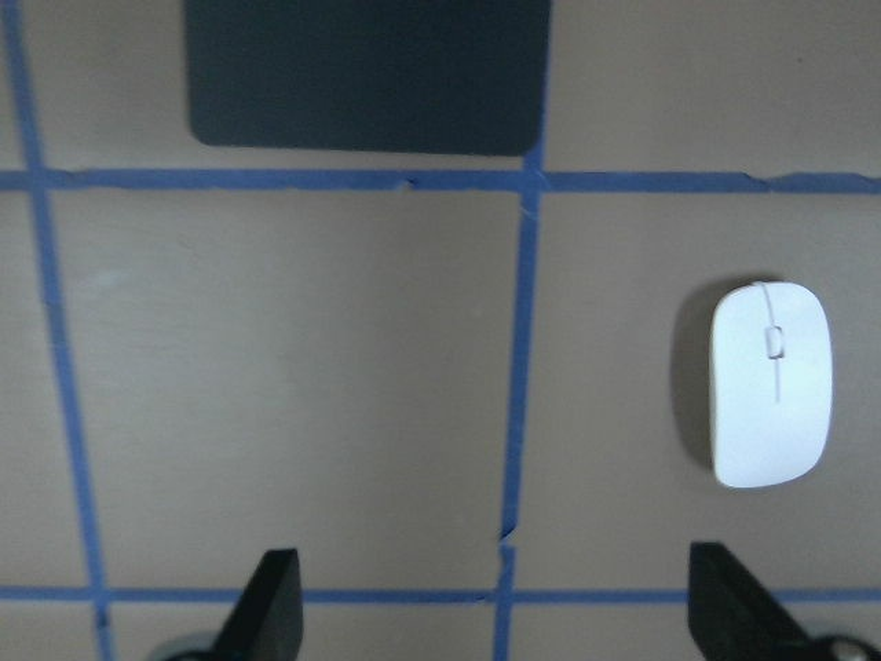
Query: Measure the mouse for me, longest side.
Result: From one end to the other, the mouse is roughly 10.8 cm.
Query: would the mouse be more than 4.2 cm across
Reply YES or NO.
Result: YES
